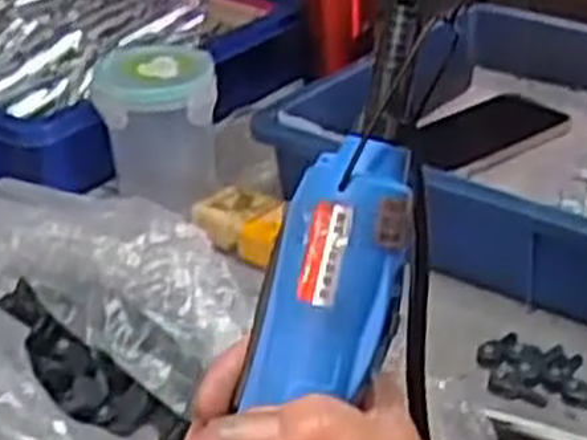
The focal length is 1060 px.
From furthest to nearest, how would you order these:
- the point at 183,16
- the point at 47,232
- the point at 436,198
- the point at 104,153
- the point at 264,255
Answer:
the point at 183,16
the point at 104,153
the point at 264,255
the point at 436,198
the point at 47,232

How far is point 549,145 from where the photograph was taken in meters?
0.768

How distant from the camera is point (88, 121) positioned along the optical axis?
2.342 ft

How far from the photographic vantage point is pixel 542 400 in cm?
54.6

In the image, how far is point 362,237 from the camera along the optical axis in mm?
311

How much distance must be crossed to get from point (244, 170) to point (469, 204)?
0.241 metres

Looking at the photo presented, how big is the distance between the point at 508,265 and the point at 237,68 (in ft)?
0.990

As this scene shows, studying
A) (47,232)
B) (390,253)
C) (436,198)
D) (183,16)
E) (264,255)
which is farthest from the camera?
(183,16)

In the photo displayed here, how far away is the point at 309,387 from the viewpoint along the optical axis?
0.316 m

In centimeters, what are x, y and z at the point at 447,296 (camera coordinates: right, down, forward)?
(9.3, 4.6, 63.5)

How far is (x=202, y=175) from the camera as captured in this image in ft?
2.422

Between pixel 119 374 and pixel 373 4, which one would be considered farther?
pixel 373 4

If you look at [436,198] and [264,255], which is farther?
[264,255]

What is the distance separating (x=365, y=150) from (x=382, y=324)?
0.053 meters

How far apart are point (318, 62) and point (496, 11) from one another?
0.487 ft

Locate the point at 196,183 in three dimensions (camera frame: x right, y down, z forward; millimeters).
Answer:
(-66, -25, 742)

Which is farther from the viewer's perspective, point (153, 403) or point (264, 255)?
point (264, 255)

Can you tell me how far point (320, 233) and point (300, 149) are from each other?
1.181ft

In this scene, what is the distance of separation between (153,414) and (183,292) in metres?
0.082

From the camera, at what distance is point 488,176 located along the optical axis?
0.742 metres

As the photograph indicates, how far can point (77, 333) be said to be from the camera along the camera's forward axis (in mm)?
567

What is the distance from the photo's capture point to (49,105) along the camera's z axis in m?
0.760

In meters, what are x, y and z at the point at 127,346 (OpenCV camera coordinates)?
(-0.084, 0.065, 0.549)
